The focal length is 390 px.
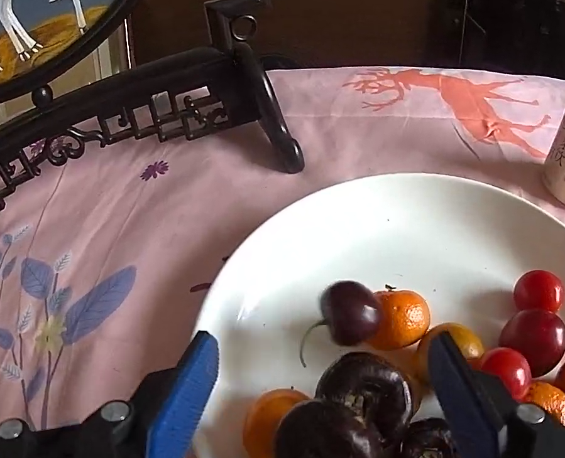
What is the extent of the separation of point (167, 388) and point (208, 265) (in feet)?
0.555

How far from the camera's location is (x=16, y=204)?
0.324 meters

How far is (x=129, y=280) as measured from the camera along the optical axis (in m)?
0.246

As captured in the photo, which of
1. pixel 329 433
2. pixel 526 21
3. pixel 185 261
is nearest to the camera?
pixel 329 433

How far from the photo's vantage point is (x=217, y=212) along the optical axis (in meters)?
0.289

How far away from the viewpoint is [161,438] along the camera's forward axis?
0.242ft

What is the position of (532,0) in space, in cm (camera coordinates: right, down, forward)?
(59.7, -57.5, 68.2)

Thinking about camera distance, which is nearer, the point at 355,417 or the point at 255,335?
the point at 355,417

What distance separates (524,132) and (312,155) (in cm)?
23.0

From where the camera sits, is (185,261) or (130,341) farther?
(185,261)

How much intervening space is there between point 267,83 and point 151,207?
138mm

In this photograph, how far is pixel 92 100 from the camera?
281 mm

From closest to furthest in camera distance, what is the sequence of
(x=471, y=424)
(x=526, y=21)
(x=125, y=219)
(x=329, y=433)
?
(x=471, y=424) < (x=329, y=433) < (x=125, y=219) < (x=526, y=21)

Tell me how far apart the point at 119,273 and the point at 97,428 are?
0.196 m

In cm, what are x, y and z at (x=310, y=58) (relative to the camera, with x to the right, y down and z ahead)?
(6.5, -44.8, 94.2)

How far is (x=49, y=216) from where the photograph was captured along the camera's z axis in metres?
0.308

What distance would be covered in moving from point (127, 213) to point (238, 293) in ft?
0.489

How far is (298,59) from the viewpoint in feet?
3.112

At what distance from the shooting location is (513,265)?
0.223 m

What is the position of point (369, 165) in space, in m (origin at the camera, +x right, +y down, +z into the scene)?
(0.072, -0.053, 0.317)

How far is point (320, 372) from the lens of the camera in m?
0.196

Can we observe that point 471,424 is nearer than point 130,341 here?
Yes

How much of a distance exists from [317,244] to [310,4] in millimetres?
835
